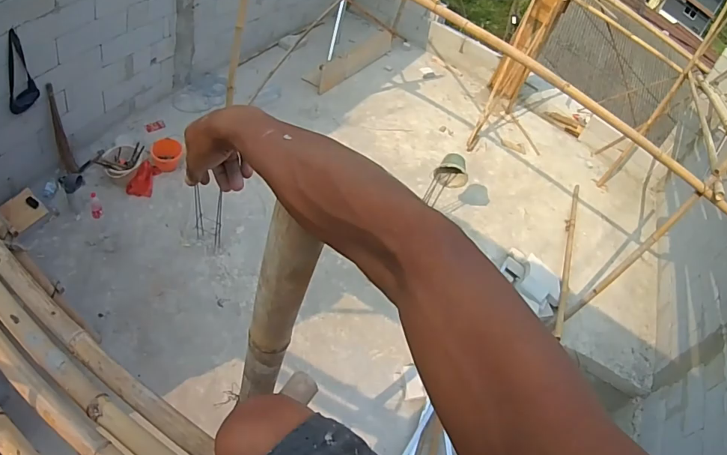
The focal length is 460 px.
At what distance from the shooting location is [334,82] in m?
4.24

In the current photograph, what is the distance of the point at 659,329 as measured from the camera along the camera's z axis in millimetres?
3305

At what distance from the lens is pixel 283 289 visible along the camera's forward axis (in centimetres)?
49.4

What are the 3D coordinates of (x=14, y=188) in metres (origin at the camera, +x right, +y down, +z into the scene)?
(-2.315, -0.255, 2.407)

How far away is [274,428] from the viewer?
341 mm

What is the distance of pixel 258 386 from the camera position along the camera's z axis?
70.2cm

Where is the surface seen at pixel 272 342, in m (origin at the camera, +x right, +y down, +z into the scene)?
(-0.119, 0.150, 0.583)

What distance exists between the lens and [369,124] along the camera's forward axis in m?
4.06

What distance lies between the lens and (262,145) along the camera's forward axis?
404 millimetres

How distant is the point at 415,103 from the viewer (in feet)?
14.99

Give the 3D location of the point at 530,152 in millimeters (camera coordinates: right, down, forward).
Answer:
(1754, -792, 4592)

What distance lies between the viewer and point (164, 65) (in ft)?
10.69
